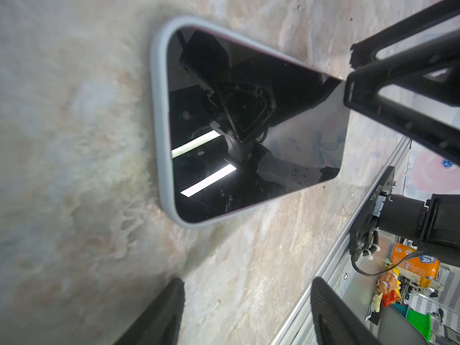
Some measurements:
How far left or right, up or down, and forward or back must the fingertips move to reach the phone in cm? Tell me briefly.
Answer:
The gripper-frame move from the fingertips to the phone is 0.3cm right, 7.1cm up and 3.2cm forward.
